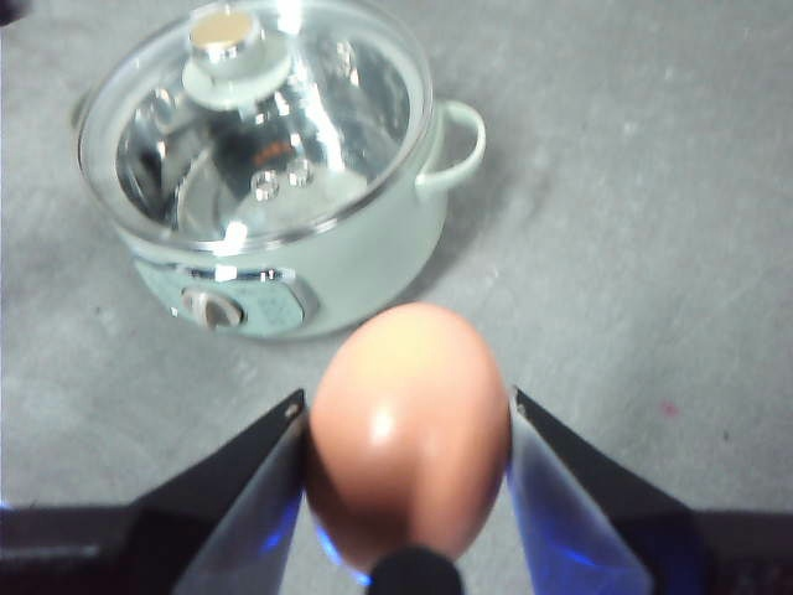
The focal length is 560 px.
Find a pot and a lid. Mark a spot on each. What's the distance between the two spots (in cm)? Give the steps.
Pot: pixel (260, 149), depth ≈ 48.7 cm
Lid: pixel (224, 93), depth ≈ 34.0 cm
Gap across the image ≈ 1.7 cm
Depth gap = 48.7 - 34.0 = 14.7 cm
Total distance = sqrt(gap across the image^2 + depth gap^2) = sqrt(1.7^2 + 14.7^2) = 14.8 cm
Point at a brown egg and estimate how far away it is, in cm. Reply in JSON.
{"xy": [409, 418], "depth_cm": 9.9}
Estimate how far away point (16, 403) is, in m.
0.43
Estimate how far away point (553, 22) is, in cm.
59.9
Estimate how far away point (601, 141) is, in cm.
51.0
